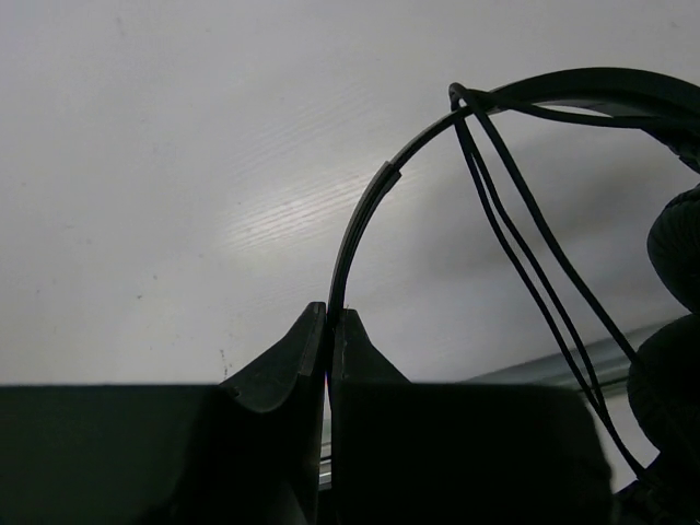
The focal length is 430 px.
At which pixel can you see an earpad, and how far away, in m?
[675,252], 0.155 m

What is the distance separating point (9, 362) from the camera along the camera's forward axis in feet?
1.404

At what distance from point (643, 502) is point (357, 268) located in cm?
23.0

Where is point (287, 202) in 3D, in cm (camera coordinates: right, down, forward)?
(-5.1, -5.1, 34.8)

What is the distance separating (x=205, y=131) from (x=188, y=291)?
0.450 feet

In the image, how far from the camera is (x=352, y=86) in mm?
324

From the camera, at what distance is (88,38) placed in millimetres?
354

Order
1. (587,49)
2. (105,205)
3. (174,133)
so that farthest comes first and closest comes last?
(105,205) → (174,133) → (587,49)

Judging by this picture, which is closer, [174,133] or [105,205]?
[174,133]

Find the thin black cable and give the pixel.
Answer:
(525, 252)

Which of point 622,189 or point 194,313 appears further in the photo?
point 194,313

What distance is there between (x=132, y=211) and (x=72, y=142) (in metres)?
0.081

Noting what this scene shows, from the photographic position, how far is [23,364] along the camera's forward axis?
425mm

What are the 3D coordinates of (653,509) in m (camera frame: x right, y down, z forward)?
(0.118, 0.094, 0.165)

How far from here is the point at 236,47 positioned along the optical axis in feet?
1.096

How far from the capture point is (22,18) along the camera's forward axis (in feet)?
1.187

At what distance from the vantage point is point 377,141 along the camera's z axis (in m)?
0.327

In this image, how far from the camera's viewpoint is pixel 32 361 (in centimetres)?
42.3

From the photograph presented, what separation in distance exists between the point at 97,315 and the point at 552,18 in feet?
1.467

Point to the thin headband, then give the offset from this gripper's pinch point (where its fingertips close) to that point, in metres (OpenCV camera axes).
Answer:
(369, 209), offset (0.012, -0.033, -0.025)
